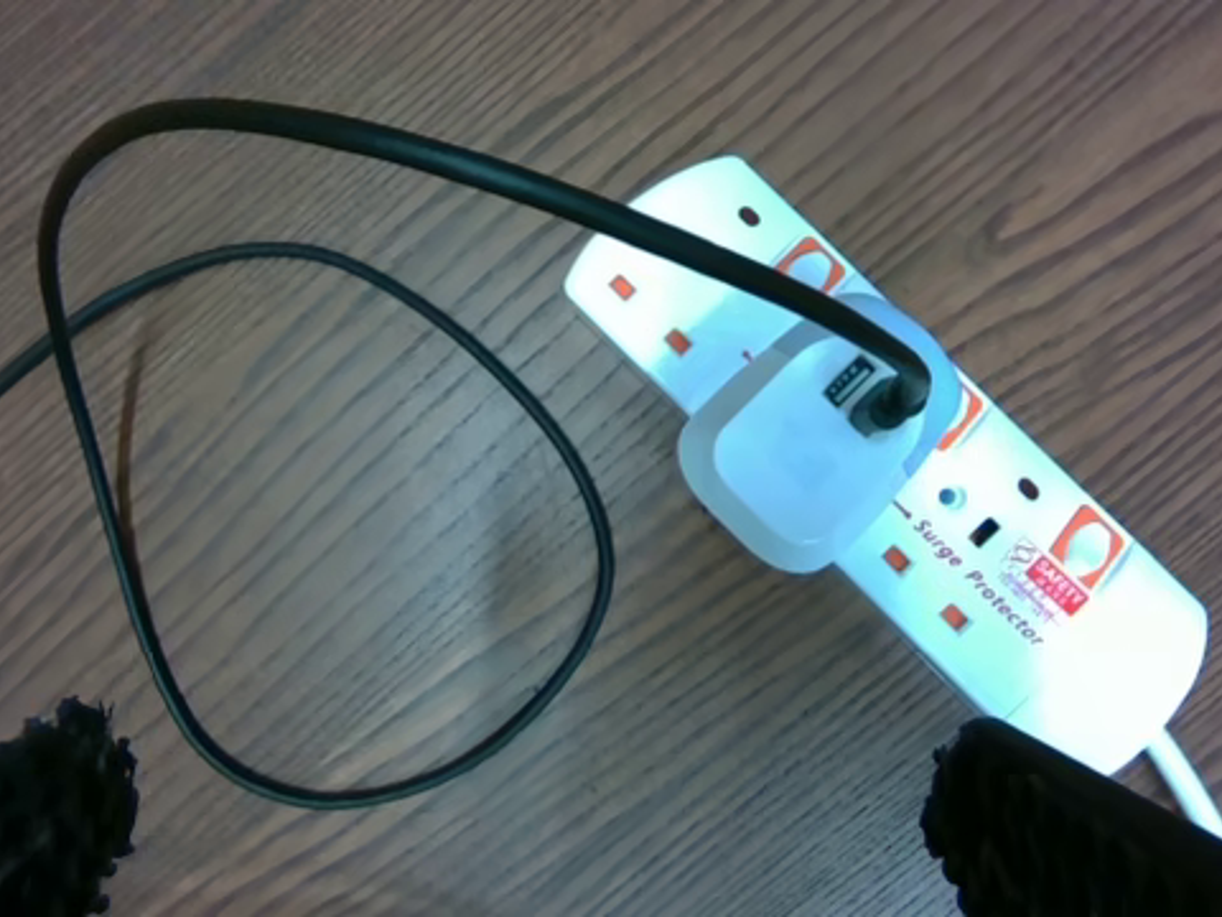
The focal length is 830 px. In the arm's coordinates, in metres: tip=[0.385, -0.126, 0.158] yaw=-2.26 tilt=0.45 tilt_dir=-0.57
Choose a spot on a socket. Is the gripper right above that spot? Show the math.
Socket: at (1032, 574)
Spot straight below the gripper: (586, 573)
Offset right in the image: about 0.124 m
Offset up in the image: about 0.005 m
Image right, in the arm's axes = (cos(yaw), sin(yaw)) = (cos(-2.26), sin(-2.26)) = (-0.636, -0.772)
Image up, in the arm's axes = (-sin(yaw), cos(yaw)) = (0.772, -0.636)
Move = offset right * image right + offset up * image up = 0.124 * (-0.636, -0.772) + 0.005 * (0.772, -0.636) = (-0.075, -0.099) m
Target = tip + move = (0.385, -0.126) + (-0.075, -0.099) = (0.310, -0.225) m
Length of the move = sqrt((-0.075)^2 + (-0.099)^2) = 0.124 m
Lined up (within 0.02 m)? 0.124 >= 0.02, so no
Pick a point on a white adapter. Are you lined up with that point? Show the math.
White adapter: at (800, 457)
Spot straight below the gripper: (586, 573)
Offset right in the image: about 0.054 m
Offset up in the image: about 0.037 m
Image right, in the arm's axes = (cos(yaw), sin(yaw)) = (cos(-2.26), sin(-2.26)) = (-0.636, -0.772)
Image up, in the arm's axes = (-sin(yaw), cos(yaw)) = (0.772, -0.636)
Move = offset right * image right + offset up * image up = 0.054 * (-0.636, -0.772) + 0.037 * (0.772, -0.636) = (-0.006, -0.065) m
Target = tip + move = (0.385, -0.126) + (-0.006, -0.065) = (0.379, -0.191) m
Length of the move = sqrt((-0.006)^2 + (-0.065)^2) = 0.065 m
Lined up (within 0.02 m)? 0.065 >= 0.02, so no
